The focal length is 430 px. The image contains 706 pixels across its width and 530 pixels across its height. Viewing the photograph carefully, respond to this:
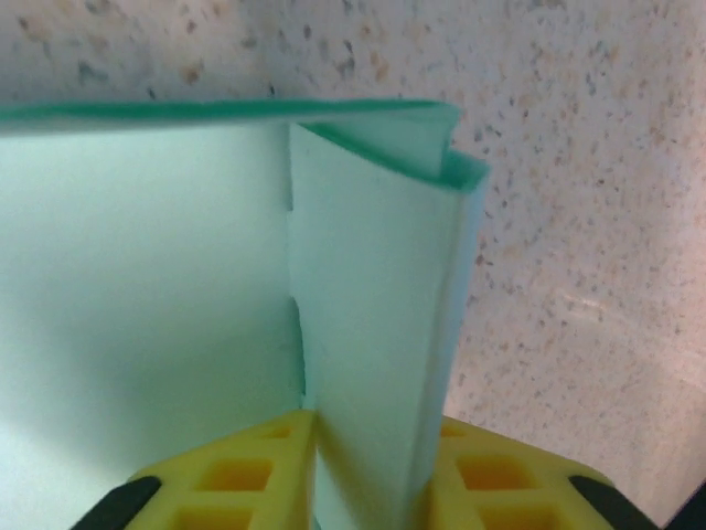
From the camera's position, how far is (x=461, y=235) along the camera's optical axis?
0.151ft

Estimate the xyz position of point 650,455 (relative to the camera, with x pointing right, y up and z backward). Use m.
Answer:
(0.212, -0.133, -0.307)

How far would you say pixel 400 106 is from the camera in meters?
0.083

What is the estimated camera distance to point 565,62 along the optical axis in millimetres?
102

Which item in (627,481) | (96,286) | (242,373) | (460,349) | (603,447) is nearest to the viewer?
(96,286)

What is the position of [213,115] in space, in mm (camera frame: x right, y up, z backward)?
(-21, 23, -65)

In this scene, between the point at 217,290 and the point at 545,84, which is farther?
the point at 545,84

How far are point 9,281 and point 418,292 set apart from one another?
2.27 inches

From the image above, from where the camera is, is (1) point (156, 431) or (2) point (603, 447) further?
(2) point (603, 447)

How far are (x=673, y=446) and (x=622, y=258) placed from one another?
26.9 centimetres

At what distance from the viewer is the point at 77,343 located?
0.227 feet

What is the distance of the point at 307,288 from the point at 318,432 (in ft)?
0.103

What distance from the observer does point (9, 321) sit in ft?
0.207

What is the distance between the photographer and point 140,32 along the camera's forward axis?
0.191 ft

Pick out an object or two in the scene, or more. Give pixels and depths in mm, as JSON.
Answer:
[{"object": "box", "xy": [166, 309], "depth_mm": 75}]

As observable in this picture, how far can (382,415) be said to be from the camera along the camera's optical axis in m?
0.066

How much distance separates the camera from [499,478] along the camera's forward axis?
0.071 meters

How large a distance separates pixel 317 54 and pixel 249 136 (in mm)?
18
